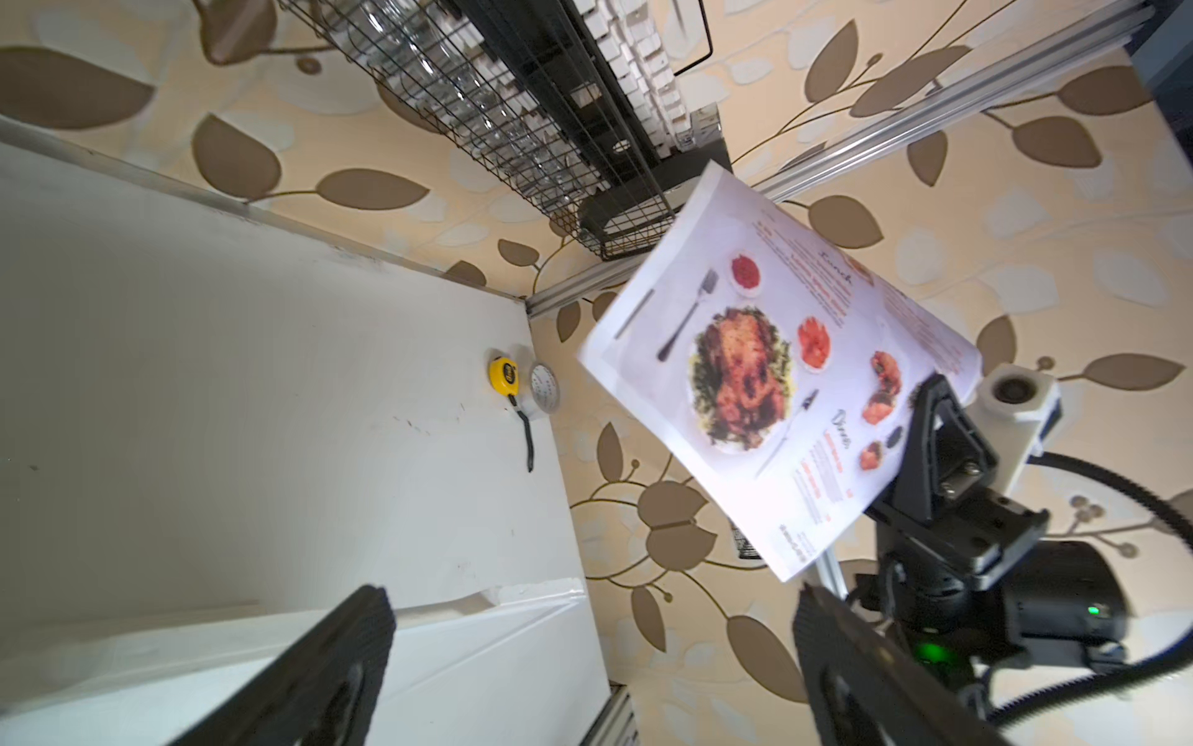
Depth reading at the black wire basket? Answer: 222 millimeters
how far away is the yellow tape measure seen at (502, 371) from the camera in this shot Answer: 699 millimeters
